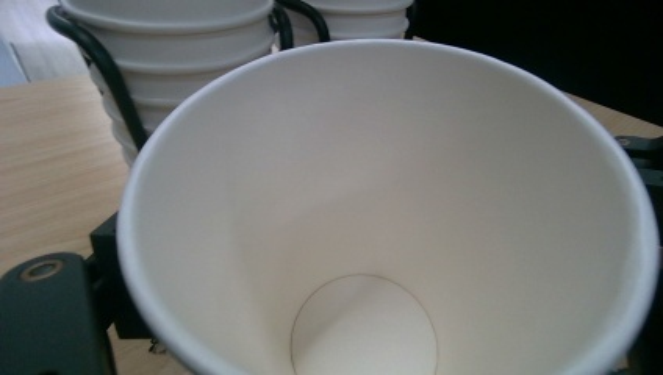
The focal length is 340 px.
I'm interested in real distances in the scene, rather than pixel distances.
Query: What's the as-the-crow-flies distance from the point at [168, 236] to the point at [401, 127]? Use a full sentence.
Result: A string stretched from the point at [168, 236] to the point at [401, 127] would measure 7.1 centimeters.
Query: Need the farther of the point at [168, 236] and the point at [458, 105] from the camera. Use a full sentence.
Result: Out of the point at [168, 236] and the point at [458, 105], the one further from the camera is the point at [458, 105].
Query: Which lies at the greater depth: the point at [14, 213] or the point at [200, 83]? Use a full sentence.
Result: Between the point at [200, 83] and the point at [14, 213], the one that lies farther from the camera is the point at [14, 213].
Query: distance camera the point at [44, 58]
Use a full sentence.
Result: As far as I can tell, the point at [44, 58] is 187.6 centimeters from the camera.
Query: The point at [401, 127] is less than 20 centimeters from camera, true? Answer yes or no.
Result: Yes.
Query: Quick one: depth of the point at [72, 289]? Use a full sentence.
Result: The distance from the camera to the point at [72, 289] is 6.2 centimeters.
